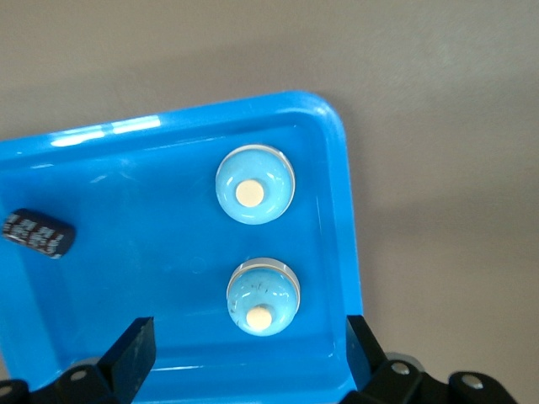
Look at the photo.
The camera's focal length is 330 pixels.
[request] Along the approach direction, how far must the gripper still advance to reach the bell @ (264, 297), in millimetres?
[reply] 88
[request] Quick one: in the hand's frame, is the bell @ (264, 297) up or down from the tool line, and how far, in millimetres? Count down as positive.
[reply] 24
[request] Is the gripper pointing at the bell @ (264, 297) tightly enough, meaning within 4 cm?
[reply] yes
